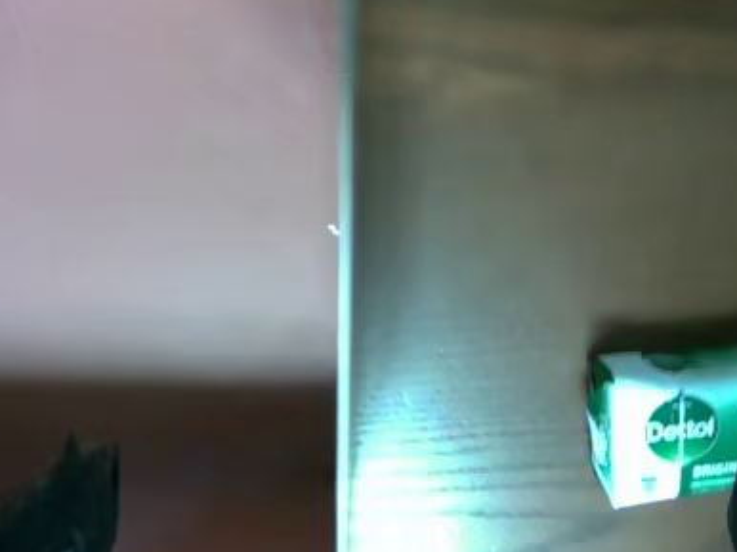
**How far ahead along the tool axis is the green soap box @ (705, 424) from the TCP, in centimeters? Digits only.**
11.0

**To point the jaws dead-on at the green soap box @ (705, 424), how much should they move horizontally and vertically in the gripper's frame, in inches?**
4.0 to the right / 2.9 down

